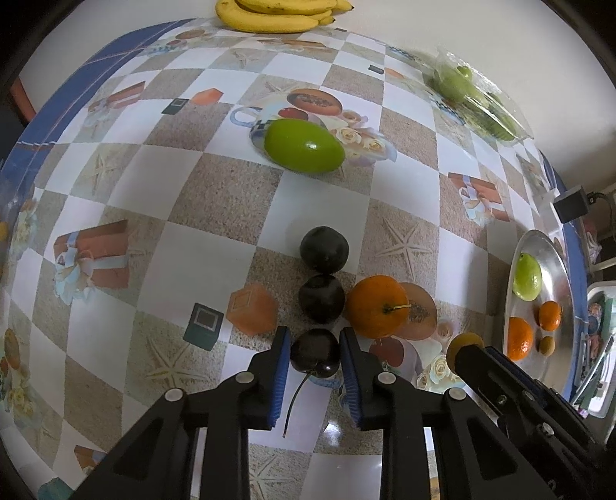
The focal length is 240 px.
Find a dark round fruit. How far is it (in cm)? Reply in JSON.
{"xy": [323, 249], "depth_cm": 12.9}
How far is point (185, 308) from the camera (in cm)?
12.8
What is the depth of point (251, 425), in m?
0.066
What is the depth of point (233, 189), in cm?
15.1
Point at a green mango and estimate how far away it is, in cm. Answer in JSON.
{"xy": [302, 146], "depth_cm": 13.7}
